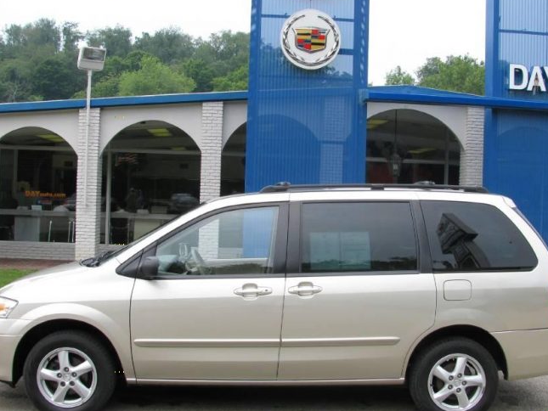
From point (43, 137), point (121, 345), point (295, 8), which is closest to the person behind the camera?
point (121, 345)

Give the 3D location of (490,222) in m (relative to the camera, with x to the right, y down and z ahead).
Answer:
(1.79, 0.14, 5.34)

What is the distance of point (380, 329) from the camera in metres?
5.02

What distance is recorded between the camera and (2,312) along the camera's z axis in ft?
16.7

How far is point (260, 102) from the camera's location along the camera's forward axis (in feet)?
38.2

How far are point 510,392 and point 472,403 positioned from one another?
120 centimetres

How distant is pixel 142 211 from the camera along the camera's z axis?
16966mm

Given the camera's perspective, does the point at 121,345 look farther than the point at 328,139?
No

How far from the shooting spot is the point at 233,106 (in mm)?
12955

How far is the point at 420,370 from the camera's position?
5.05 metres

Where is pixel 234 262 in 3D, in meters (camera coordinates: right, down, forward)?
(-0.31, 0.45, 5.13)

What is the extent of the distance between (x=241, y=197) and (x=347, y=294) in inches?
46.8

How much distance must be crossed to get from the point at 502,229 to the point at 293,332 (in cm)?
193

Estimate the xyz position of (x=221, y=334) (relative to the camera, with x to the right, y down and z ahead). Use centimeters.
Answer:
(-40, 99, 496)

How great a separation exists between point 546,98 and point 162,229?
31.7ft

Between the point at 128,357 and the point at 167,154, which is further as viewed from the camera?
the point at 167,154

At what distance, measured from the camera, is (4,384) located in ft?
19.7

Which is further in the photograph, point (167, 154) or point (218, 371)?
point (167, 154)

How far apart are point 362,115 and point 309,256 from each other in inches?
277

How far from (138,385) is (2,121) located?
10.0m

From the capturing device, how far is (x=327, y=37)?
1158cm

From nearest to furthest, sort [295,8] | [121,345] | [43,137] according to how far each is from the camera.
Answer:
[121,345], [295,8], [43,137]

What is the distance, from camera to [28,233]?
651 inches
